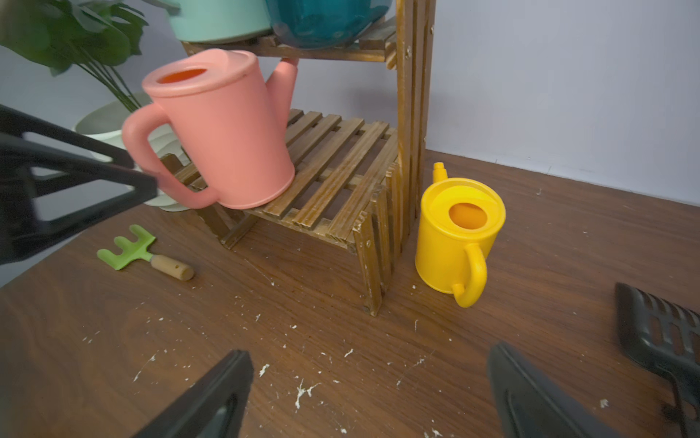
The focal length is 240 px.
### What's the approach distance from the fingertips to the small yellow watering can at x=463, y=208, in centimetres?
The fingertips would draw even with the small yellow watering can at x=463, y=208 after a forward move of 20.6 cm.

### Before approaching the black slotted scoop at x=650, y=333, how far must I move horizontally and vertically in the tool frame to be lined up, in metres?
The alignment correction needed for the black slotted scoop at x=650, y=333 in gripper coordinates is 0.300 m right and 0.125 m down.

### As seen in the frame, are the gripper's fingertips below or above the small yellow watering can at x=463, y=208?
In the frame, the gripper's fingertips are below the small yellow watering can at x=463, y=208.

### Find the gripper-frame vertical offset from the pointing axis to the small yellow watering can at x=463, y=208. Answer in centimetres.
The up/down offset of the small yellow watering can at x=463, y=208 from the tool axis, in the gripper's frame, is 3.1 cm down.

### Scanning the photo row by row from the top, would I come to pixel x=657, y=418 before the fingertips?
No.

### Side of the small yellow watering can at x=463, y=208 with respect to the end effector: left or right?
Measured against the claw, the small yellow watering can at x=463, y=208 lies right.

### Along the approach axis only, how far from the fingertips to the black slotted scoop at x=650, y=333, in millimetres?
Counting only the direction the gripper points, the black slotted scoop at x=650, y=333 is ahead of the jaw tips by 119 mm.

